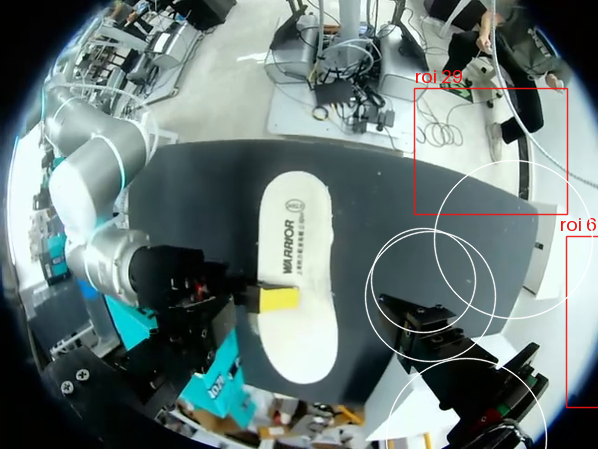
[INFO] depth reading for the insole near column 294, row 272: 18.4 cm
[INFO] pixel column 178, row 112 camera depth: 112.2 cm
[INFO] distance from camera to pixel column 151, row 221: 41.7 cm
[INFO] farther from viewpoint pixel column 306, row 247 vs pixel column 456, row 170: pixel column 456, row 170
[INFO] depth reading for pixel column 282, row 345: 19.1 cm
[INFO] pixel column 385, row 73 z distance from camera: 62.2 cm
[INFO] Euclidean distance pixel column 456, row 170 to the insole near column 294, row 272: 122.7 cm
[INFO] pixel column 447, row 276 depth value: 31.3 cm
